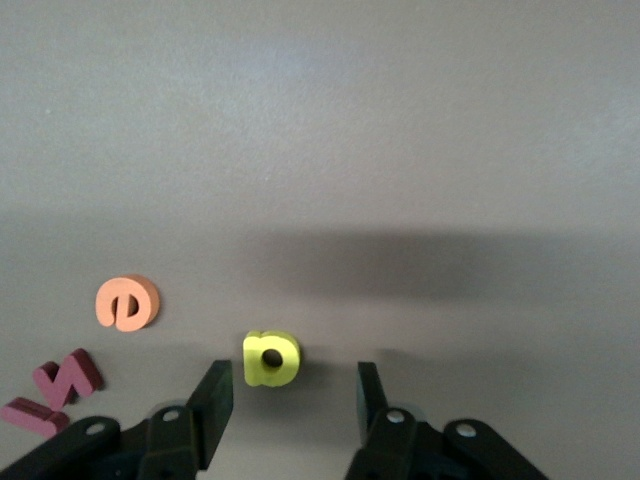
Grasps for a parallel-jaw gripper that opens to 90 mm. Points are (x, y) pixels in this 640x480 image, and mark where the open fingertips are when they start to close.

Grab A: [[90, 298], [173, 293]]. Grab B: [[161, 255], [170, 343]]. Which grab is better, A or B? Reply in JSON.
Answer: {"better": "A", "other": "slips"}

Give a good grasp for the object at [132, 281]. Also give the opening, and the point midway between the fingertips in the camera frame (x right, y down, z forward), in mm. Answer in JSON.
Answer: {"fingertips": [[105, 255], [159, 344]], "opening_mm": 47, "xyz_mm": [-87, 27, 176]}

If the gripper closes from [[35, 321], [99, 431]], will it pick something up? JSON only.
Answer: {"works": true}

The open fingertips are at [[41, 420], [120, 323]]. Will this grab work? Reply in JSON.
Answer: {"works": false, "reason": "blocked"}

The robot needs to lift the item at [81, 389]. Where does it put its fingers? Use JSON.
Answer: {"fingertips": [[36, 313], [102, 437]]}

